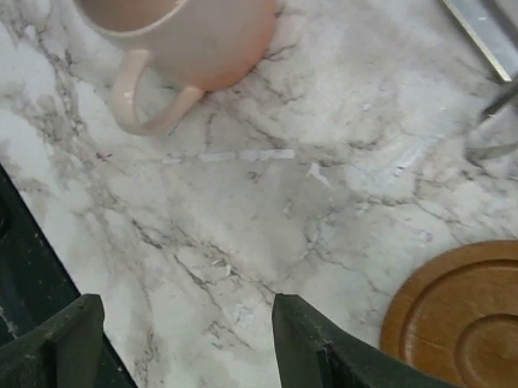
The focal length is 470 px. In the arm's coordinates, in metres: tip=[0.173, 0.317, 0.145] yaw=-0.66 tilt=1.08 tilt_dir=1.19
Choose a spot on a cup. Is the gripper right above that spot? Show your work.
Cup: pixel (191, 17)
Where the gripper would land: (299, 304)
Error right in the image ≈ -0.024 m
Error up in the image ≈ 0.132 m
Image right, in the arm's axes = (cos(yaw), sin(yaw)) = (cos(-0.66), sin(-0.66)) = (0.790, -0.613)
Image up, in the arm's axes = (-sin(yaw), cos(yaw)) = (0.613, 0.790)
Move = error right * image right + error up * image up = -0.024 * (0.790, -0.613) + 0.132 * (0.613, 0.790) = (0.062, 0.119) m
Target = tip + move = (0.173, 0.317) + (0.062, 0.119) = (0.235, 0.436) m
Length of the move = sqrt(0.062^2 + 0.119^2) = 0.134 m
Lined up (within 0.02 m)? 0.134 >= 0.02, so no
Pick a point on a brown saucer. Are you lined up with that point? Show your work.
Brown saucer: pixel (490, 317)
Where the gripper would land: (299, 304)
Error right in the image ≈ 0.093 m
Error up in the image ≈ -0.007 m
Image right, in the arm's axes = (cos(yaw), sin(yaw)) = (cos(-0.66), sin(-0.66)) = (0.790, -0.613)
Image up, in the arm's axes = (-sin(yaw), cos(yaw)) = (0.613, 0.790)
Move = error right * image right + error up * image up = 0.093 * (0.790, -0.613) + (-0.007) * (0.613, 0.790) = (0.069, -0.063) m
Target = tip + move = (0.173, 0.317) + (0.069, -0.063) = (0.242, 0.254) m
Length of the move = sqrt(0.069^2 + (-0.063)^2) = 0.093 m
Lined up (within 0.02 m)? 0.093 >= 0.02, so no
